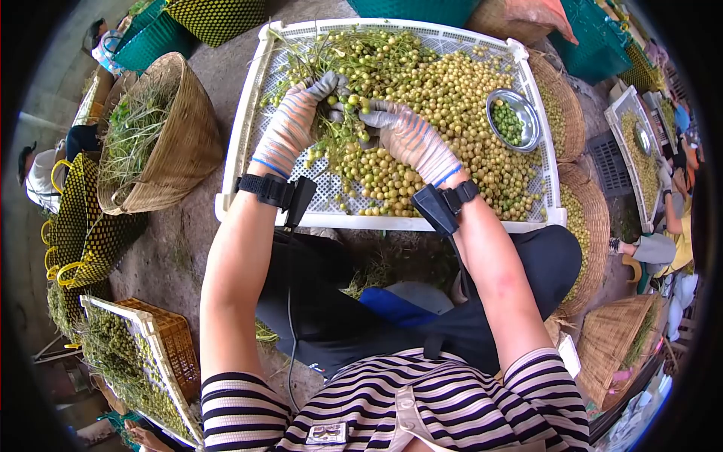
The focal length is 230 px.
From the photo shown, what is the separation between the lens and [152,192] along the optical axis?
492mm

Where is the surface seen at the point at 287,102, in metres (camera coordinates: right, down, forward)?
(-0.089, -0.152, 0.259)

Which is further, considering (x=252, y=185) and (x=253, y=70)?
(x=253, y=70)

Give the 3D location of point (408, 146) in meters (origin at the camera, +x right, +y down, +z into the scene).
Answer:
(0.069, -0.103, 0.299)

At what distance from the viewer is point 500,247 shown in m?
0.268

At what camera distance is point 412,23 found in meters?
0.479

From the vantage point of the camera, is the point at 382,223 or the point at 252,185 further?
the point at 382,223

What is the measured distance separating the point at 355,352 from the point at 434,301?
0.952 ft

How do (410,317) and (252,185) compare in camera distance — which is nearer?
(252,185)

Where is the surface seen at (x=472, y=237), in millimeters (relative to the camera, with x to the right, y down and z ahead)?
(155, 21, 288)

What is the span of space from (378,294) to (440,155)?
37.4 cm

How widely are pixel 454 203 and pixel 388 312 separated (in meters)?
0.353

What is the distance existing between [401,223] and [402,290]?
8.69 inches

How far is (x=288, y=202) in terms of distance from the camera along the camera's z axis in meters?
0.298

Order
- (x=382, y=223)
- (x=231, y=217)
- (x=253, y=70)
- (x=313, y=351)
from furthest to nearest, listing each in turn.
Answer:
(x=253, y=70) > (x=382, y=223) > (x=313, y=351) > (x=231, y=217)

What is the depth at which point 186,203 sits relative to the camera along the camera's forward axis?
2.664 ft

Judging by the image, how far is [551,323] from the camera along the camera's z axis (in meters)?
0.536

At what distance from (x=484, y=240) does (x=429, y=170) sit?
0.124m

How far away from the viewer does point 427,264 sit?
760mm

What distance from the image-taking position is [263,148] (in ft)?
0.849

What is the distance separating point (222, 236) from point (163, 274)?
0.974m

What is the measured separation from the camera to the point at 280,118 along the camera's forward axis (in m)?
0.256

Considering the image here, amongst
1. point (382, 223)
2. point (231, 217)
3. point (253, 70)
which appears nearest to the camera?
point (231, 217)
